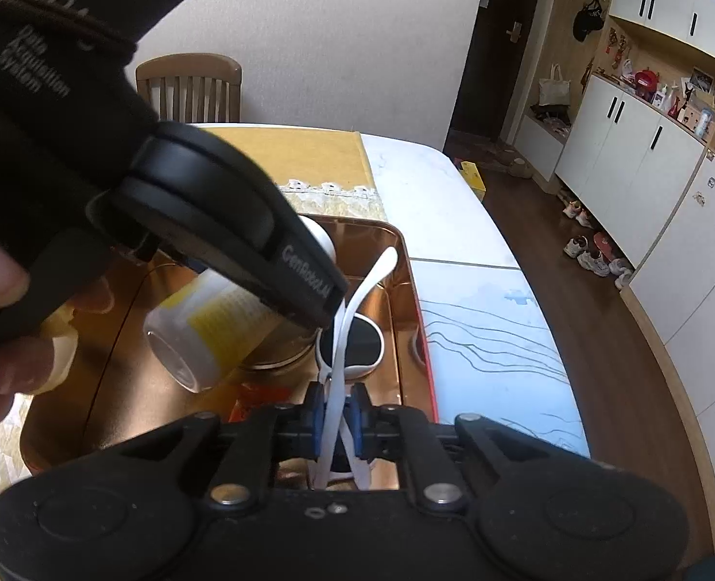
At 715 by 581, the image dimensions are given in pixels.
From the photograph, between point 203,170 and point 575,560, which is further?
point 203,170

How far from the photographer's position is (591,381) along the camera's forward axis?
1174 mm

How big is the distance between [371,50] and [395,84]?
5.67 inches

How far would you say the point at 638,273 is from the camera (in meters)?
1.464

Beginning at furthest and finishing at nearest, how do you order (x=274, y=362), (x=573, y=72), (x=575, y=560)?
(x=573, y=72) → (x=274, y=362) → (x=575, y=560)

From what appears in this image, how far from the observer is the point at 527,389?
23.6cm

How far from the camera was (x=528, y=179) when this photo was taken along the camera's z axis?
2412 mm

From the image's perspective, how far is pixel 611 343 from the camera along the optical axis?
52.71 inches

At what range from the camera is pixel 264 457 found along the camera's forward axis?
0.219 feet

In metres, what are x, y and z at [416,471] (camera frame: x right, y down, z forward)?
(0.012, 0.035, 0.063)

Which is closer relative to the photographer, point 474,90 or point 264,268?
point 264,268

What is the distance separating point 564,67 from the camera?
2079 mm

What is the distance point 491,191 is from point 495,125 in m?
0.989

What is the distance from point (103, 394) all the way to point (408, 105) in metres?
1.217

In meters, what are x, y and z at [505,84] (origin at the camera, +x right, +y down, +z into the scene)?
(1.212, -1.669, 2.396)

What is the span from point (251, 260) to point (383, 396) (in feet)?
0.496

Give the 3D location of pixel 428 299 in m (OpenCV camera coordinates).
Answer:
(0.056, 0.007, 0.283)

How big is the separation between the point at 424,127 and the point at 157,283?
1.166m

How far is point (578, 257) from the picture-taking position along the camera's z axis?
169.8cm

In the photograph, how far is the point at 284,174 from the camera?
38.0 cm

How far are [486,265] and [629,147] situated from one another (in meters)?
1.934

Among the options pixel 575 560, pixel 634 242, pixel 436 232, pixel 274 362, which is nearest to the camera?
pixel 575 560

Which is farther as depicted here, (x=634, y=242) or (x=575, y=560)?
(x=634, y=242)
